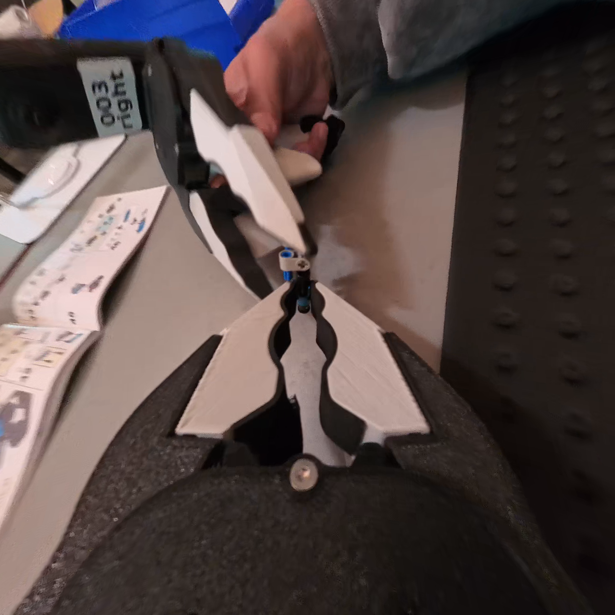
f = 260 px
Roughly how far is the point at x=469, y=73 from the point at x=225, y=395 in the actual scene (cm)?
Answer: 32.9 cm
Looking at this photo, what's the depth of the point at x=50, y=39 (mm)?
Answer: 130 mm
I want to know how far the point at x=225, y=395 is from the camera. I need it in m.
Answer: 0.072 m
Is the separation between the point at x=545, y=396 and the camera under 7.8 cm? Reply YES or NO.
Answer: NO
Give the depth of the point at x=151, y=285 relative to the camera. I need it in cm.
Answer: 24.6 cm
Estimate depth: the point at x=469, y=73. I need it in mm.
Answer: 231 mm
